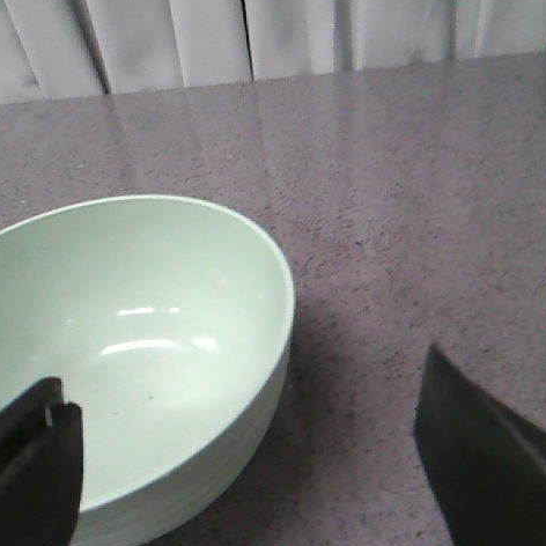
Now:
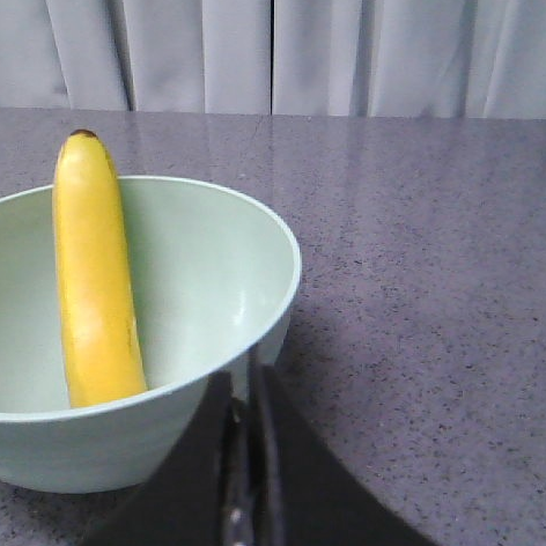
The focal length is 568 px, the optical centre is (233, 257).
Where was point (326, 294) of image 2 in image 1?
[330, 284]
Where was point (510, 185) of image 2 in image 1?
[510, 133]
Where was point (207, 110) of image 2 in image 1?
[186, 83]
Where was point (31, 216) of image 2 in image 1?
[15, 255]
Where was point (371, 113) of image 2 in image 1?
[357, 67]
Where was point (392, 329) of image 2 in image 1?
[402, 317]
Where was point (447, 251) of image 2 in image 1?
[451, 219]
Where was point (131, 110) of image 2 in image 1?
[107, 94]
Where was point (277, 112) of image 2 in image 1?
[258, 77]
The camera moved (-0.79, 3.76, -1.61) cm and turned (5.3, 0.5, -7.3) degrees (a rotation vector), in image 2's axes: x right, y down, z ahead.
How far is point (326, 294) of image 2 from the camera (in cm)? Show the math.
In image 1: (330, 284)
Lens distortion: small
Without the rotation = (330, 284) rotated by (-5.3, -0.5, 7.3) degrees = (318, 349)
Disparity in y = 349 - 294 = 55 px
Pixels from centre = 349 - 257 = 92 px
Depth = (focal length * move down - pixels from centre * move ahead) / disparity = (568 * 3.76 - 92 * (-1.61)) / 55 = (2135.68 - (-148.12)) / 55 = 2283.8 / 55 = 41.5 cm
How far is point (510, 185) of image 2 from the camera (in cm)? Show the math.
In image 1: (510, 133)
Lens distortion: small
Without the rotation = (510, 133) rotated by (-5.3, -0.5, 7.3) degrees = (510, 222)
Disparity in y = 222 - 185 = 37 px
Pixels from centre = 222 - 257 = -35 px
Depth = (focal length * move down - pixels from centre * move ahead) / disparity = (568 * 3.76 - (-35) * (-1.61)) / 37 = (2135.68 - 56.35) / 37 = 2079.33 / 37 = 56.2 cm
